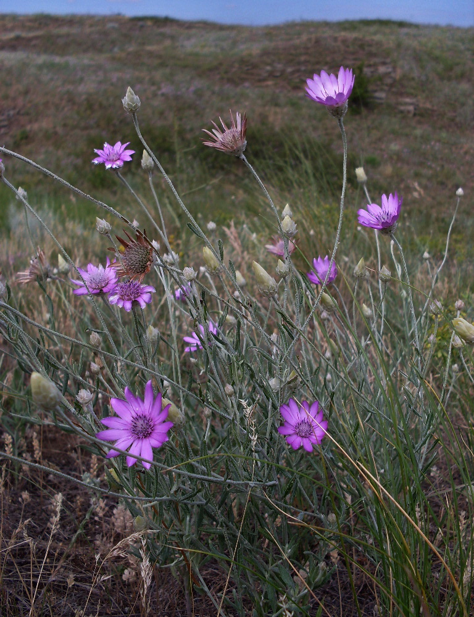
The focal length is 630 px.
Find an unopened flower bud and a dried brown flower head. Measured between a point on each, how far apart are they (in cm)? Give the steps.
Unopened flower bud: at (44, 392), depth ~ 31.1 cm
Dried brown flower head: at (134, 256), depth ~ 41.7 cm
Offset across the image ~ 8.0 cm
Depth offset = 41.7 - 31.1 = 10.6 cm
Straight-line distance = sqrt(offset across the image**2 + depth offset**2) = sqrt(8.0**2 + 10.6**2) = 13.3 cm
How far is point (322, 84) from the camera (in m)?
0.441
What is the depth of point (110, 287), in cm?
42.9
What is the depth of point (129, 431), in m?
0.373
